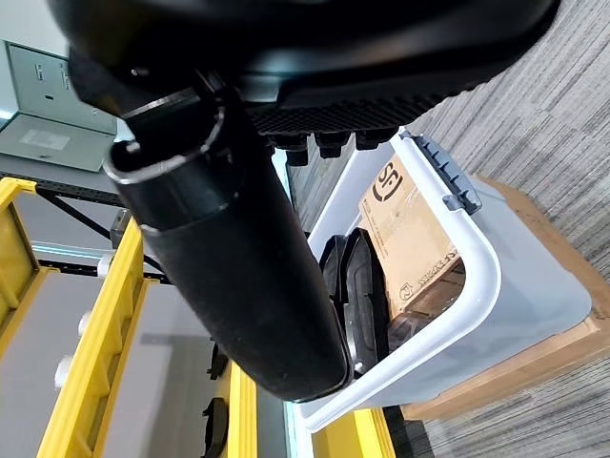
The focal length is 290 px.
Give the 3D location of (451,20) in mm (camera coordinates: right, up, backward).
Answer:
(24, 35, -47)

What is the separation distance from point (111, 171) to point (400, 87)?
6.2cm

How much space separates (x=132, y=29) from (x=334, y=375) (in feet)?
0.330

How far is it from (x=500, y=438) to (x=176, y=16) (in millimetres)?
951

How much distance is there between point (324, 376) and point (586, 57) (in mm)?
975

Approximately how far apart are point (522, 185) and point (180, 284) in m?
0.927

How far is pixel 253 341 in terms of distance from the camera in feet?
0.260

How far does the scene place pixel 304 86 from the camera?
0.062 m

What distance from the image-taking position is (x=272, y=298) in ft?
0.242

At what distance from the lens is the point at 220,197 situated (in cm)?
5.9

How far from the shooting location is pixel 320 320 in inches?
3.41

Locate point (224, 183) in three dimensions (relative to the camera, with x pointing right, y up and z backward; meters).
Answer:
(-0.016, 0.011, -0.059)

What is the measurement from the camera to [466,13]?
0.046m

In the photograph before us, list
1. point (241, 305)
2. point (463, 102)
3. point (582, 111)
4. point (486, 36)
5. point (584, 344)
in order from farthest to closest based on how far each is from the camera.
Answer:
point (463, 102), point (582, 111), point (584, 344), point (241, 305), point (486, 36)

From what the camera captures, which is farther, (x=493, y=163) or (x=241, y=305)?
(x=493, y=163)

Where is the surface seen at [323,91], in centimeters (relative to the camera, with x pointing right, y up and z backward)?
(0.4, 3.2, -6.3)

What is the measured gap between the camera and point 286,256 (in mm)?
73

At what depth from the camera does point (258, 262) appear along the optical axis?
6.8cm

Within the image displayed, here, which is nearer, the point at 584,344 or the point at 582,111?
the point at 584,344

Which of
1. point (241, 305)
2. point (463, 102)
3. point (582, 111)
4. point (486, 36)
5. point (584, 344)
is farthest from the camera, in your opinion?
point (463, 102)

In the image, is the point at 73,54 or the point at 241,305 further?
the point at 241,305

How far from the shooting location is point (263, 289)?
0.072 m

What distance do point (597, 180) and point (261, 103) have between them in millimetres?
834
